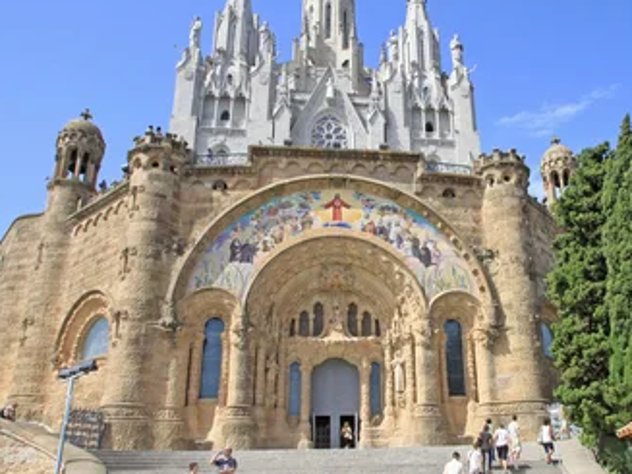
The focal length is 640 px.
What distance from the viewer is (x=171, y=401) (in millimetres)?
21155

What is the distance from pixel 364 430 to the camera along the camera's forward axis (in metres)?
22.3

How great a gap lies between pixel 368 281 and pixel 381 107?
20603mm

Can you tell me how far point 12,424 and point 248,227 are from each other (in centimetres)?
988

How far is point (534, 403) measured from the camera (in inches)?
802

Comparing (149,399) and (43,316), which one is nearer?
(149,399)

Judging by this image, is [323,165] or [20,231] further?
[20,231]

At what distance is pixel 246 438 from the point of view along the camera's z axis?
20.7 meters

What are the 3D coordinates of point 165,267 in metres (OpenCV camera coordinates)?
(-5.07, 1.08, 22.80)

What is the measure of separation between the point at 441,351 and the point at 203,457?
876 cm

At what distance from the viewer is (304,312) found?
2427 centimetres

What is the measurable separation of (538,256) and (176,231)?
1369 cm

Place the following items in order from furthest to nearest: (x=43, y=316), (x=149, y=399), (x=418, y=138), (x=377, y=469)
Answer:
(x=418, y=138), (x=43, y=316), (x=149, y=399), (x=377, y=469)

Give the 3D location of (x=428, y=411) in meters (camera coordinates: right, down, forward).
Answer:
(3.77, 5.84, 21.05)

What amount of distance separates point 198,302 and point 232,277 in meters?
1.44

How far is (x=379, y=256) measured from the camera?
2338 cm

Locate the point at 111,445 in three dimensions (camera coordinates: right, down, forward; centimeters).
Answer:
(-610, 631, 2002)

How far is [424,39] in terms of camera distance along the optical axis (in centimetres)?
4764

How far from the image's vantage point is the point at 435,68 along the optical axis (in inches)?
1798

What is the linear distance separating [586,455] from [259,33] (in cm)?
4176

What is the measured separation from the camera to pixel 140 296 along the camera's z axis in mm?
22018

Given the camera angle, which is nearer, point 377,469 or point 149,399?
point 377,469

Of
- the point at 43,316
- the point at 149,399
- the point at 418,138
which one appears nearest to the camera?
the point at 149,399
